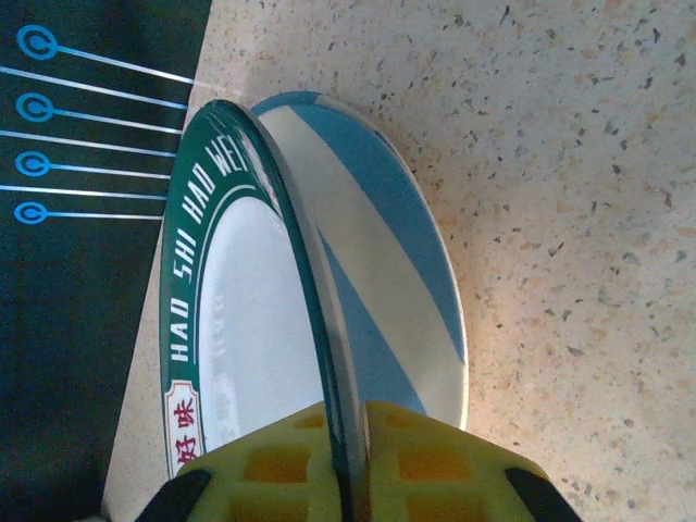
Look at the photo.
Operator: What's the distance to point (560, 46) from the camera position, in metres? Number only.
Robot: 0.116
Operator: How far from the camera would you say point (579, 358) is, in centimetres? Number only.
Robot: 11.7
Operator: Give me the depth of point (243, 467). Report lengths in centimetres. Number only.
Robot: 6.5
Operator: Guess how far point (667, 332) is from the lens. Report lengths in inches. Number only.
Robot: 4.0
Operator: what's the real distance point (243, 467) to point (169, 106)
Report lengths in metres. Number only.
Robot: 0.282
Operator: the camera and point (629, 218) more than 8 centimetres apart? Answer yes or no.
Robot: Yes.
